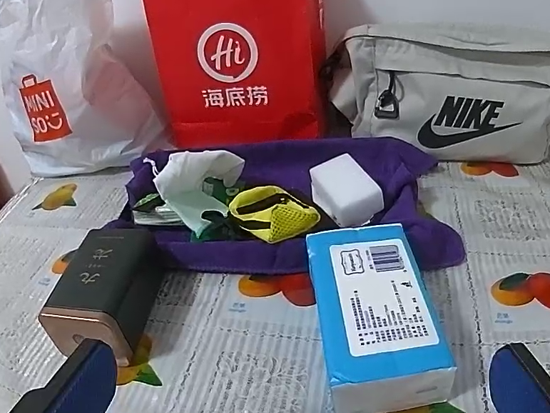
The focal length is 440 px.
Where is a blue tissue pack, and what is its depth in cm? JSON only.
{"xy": [384, 342], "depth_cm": 29.5}
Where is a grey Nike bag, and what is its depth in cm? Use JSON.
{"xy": [455, 91], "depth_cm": 53.4}
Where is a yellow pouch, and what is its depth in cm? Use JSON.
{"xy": [268, 213], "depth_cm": 42.5}
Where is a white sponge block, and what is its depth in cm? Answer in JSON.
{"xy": [344, 191], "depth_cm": 45.1}
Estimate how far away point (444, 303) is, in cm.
39.1
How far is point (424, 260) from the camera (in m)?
0.422
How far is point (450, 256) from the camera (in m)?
0.432
